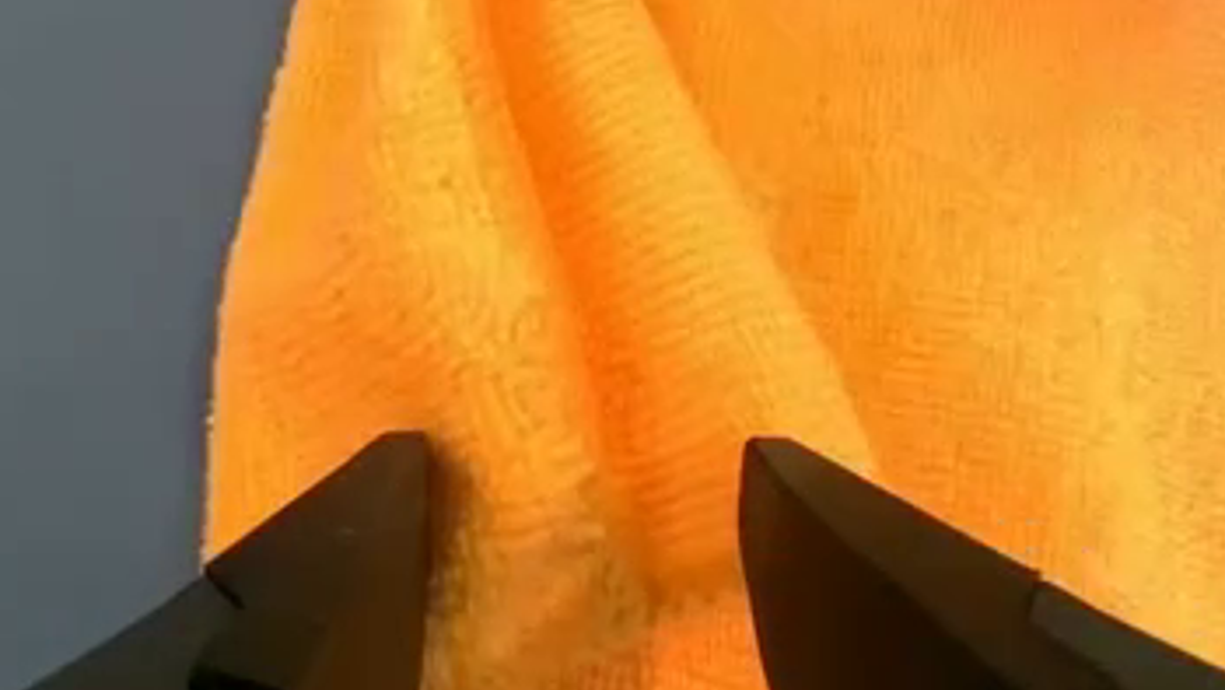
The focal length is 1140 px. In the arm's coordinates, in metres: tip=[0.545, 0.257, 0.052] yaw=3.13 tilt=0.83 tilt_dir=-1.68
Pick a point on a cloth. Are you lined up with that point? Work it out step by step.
Cloth: pixel (810, 134)
Where the gripper would land, going straight down: (565, 499)
Error right in the picture: about 0.043 m
Error up in the picture: about 0.064 m
Picture right, in the arm's axes = (cos(yaw), sin(yaw)) = (cos(3.13), sin(3.13)) = (-1.000, 0.012)
Picture up, in the arm's axes = (-sin(yaw), cos(yaw)) = (-0.012, -1.000)
Move = error right * picture right + error up * picture up = 0.043 * (-1.000, 0.012) + 0.064 * (-0.012, -1.000) = (-0.044, -0.063) m
Target = tip + move = (0.545, 0.257) + (-0.044, -0.063) = (0.501, 0.194) m
Distance to move = sqrt((-0.044)^2 + (-0.063)^2) = 0.077 m
Lined up (within 0.02 m)? 0.077 >= 0.02, so no
